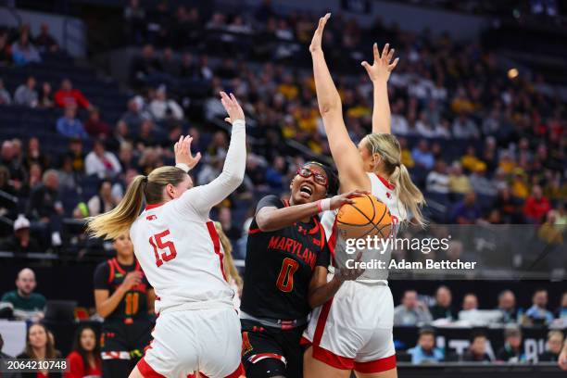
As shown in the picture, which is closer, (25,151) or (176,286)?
(176,286)

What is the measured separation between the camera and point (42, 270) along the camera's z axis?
10828 mm

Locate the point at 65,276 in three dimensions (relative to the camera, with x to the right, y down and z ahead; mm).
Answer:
(-2671, 1072, 10930)

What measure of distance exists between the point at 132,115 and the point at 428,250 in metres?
11.3

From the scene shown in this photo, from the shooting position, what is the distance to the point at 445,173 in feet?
61.8

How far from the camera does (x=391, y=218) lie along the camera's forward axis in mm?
5406

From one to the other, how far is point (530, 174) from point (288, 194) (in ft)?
27.4

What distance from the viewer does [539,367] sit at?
9.07 metres

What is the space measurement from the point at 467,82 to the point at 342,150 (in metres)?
21.1

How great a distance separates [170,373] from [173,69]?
49.2ft

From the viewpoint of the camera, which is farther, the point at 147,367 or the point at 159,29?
the point at 159,29

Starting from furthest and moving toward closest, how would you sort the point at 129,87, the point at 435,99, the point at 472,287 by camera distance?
the point at 435,99
the point at 129,87
the point at 472,287

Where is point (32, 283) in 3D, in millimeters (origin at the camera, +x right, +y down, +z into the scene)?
(-2763, 1037, 9844)

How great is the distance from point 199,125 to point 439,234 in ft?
41.3

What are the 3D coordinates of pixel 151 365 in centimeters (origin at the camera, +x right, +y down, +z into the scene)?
(-74, 99, 498)

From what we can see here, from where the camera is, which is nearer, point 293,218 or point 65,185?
point 293,218

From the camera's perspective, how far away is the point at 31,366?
741 cm

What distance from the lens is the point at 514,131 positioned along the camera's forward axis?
2345cm

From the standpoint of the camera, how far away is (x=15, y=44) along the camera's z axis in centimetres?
1752

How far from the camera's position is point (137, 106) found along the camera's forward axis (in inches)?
655

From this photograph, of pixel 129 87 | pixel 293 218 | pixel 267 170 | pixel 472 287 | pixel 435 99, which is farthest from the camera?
pixel 435 99

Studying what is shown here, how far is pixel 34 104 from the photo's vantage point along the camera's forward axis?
618 inches

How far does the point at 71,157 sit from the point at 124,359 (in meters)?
6.62
